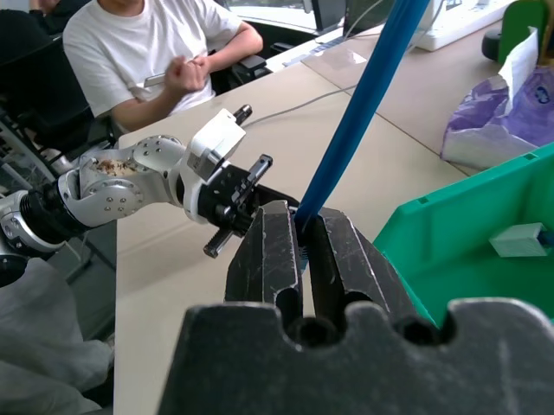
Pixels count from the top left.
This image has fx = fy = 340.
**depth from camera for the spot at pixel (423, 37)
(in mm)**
Looks like 582 millimetres.

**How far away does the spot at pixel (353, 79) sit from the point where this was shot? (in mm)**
616 millimetres or so.

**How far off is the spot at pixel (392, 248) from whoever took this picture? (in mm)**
Maybe 258 millimetres.

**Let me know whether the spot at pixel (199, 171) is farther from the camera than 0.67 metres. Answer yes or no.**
No.

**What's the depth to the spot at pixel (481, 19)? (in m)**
Around 0.58 metres.

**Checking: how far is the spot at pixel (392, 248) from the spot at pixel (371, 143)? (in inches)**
Around 9 inches.

